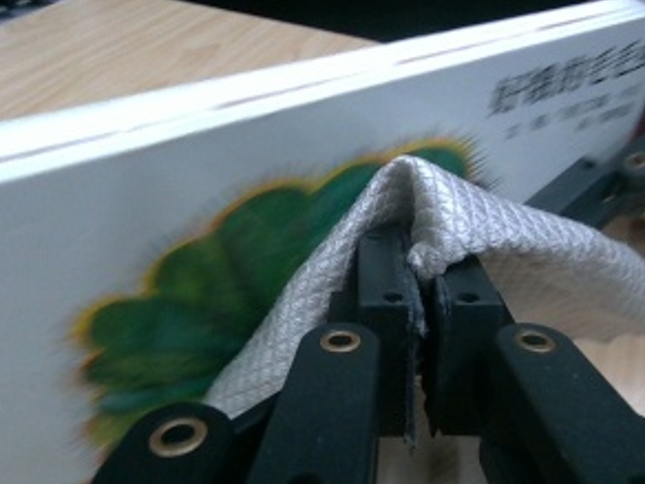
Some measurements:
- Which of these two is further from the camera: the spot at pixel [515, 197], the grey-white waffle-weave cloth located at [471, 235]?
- My answer is the spot at pixel [515, 197].
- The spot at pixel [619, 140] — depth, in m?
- 0.132 meters or so.
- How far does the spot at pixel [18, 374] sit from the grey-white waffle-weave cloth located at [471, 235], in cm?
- Estimated: 8.4 centimeters.
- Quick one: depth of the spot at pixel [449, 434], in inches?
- I'd estimate 3.1 inches.
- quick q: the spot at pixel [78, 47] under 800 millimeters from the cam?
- yes
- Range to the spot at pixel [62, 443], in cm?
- Roughly 10.5 centimeters.
